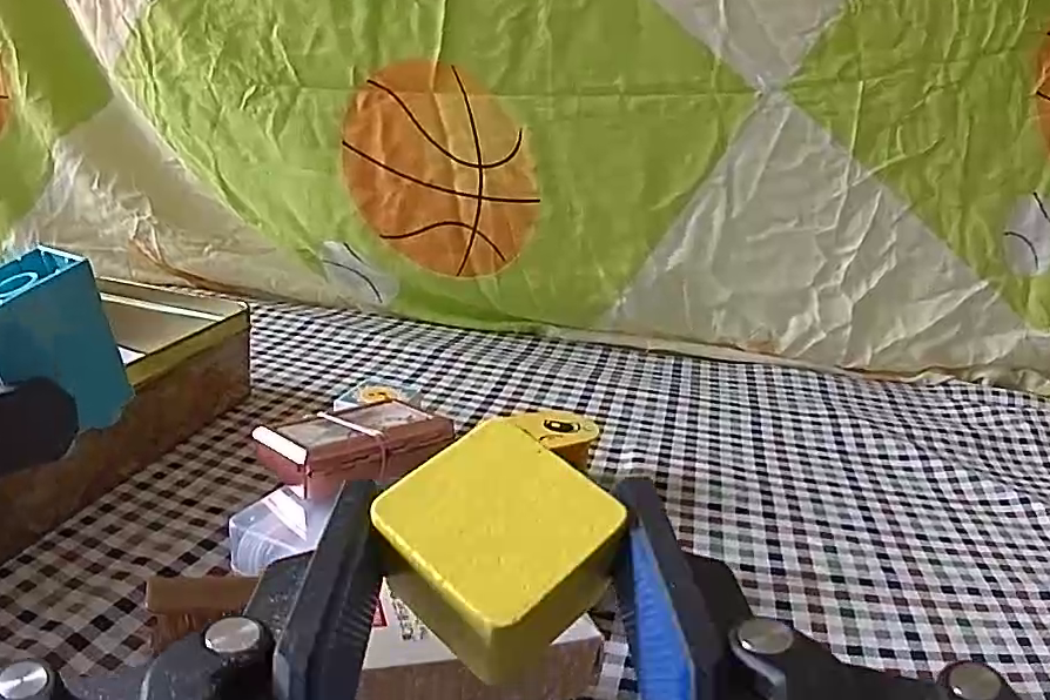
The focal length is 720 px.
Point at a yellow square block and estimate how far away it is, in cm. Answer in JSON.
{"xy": [506, 538], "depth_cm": 10.0}
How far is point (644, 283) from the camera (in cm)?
52.8
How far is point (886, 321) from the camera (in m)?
0.502
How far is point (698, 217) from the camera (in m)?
0.509
